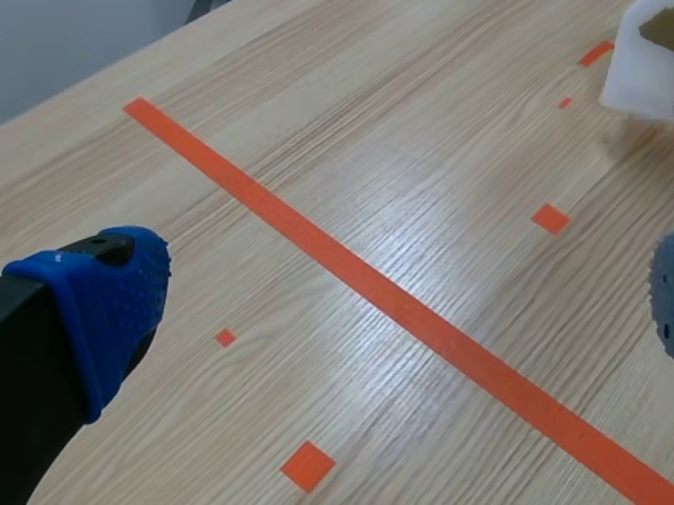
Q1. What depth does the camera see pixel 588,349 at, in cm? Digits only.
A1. 32.5

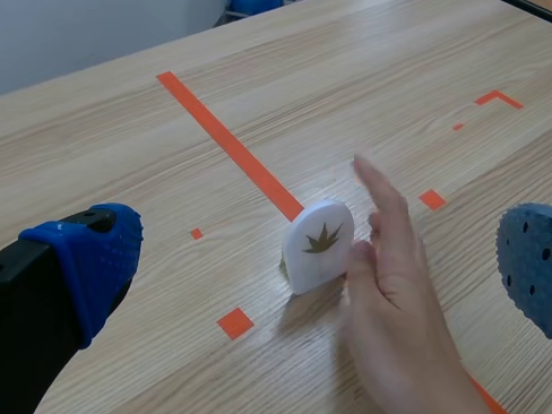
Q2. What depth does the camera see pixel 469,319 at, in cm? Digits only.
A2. 33.2

